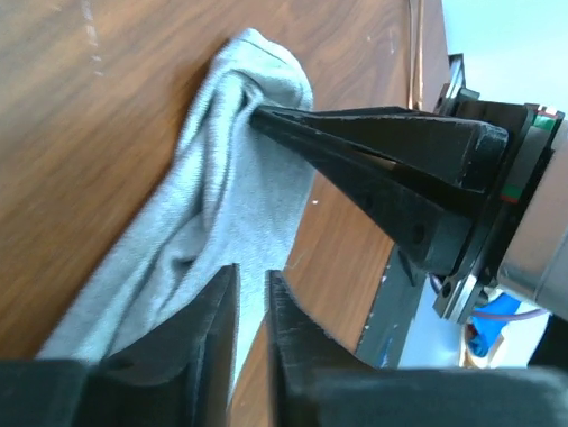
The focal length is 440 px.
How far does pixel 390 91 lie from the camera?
0.432m

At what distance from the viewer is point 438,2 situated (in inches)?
22.75

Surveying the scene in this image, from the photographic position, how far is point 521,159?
139 mm

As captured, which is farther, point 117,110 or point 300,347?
point 117,110

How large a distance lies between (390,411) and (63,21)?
16.0 cm

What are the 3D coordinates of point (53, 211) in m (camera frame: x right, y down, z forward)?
(-0.079, -0.001, 0.146)

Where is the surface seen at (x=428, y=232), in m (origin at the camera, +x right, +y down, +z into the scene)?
(0.050, 0.006, 0.151)

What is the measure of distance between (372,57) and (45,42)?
0.304 meters

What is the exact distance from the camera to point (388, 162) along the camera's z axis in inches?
7.09

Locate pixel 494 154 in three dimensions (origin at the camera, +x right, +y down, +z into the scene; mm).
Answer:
(67, -19, 140)

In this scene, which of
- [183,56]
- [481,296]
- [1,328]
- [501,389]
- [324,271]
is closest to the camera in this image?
[501,389]

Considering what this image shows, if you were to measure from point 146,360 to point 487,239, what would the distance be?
0.122 metres

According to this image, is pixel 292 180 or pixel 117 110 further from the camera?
pixel 292 180

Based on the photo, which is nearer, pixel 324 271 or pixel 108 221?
pixel 108 221

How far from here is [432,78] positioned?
1.880ft

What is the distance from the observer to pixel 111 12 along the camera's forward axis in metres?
0.160

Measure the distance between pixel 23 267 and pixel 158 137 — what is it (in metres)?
0.074

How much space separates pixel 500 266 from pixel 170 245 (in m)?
0.122

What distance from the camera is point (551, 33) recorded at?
2.018ft

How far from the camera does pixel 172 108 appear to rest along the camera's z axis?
0.189 meters

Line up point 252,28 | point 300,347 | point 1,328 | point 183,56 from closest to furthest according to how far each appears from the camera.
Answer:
point 300,347
point 1,328
point 183,56
point 252,28

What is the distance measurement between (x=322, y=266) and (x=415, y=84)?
0.277m

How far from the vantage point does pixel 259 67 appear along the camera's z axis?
0.205 metres
